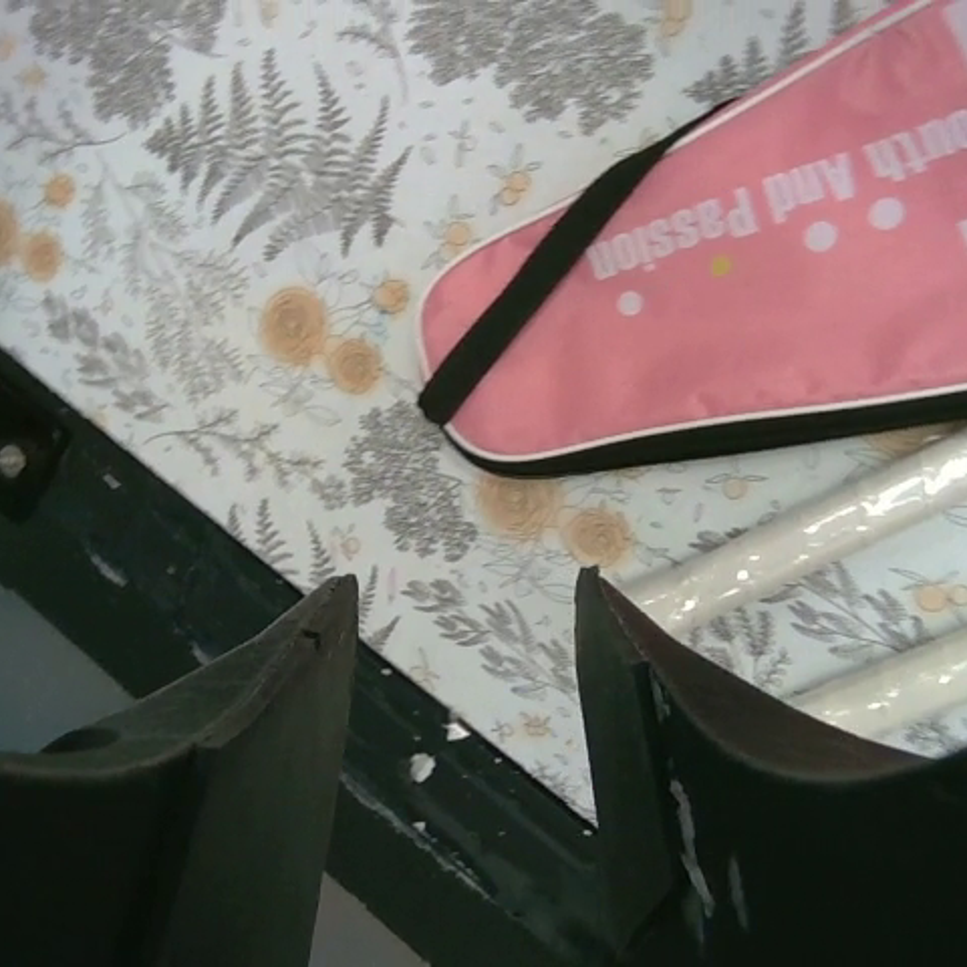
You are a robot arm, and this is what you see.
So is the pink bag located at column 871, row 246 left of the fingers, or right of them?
right

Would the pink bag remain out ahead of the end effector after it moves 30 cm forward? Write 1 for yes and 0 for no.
0

